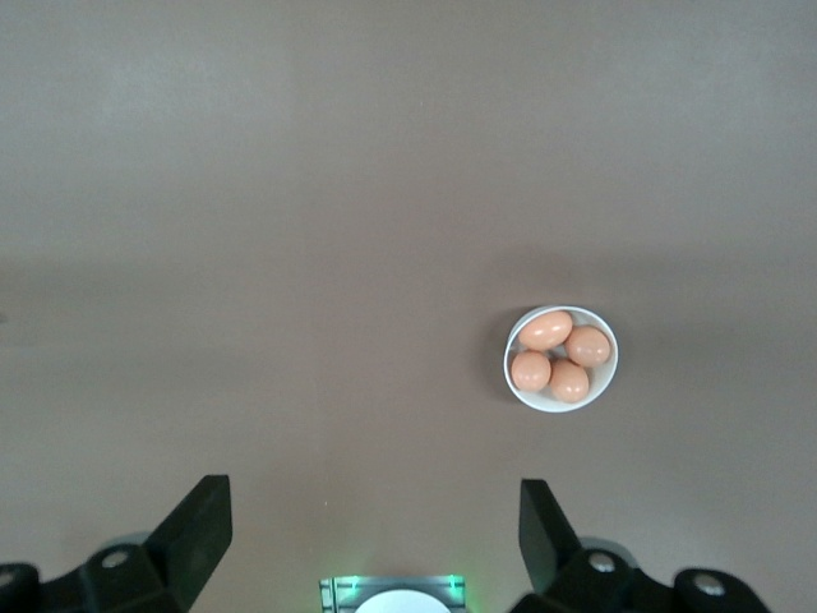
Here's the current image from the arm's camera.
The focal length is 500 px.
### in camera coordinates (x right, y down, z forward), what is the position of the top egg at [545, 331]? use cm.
13.8, 2.3, 50.8

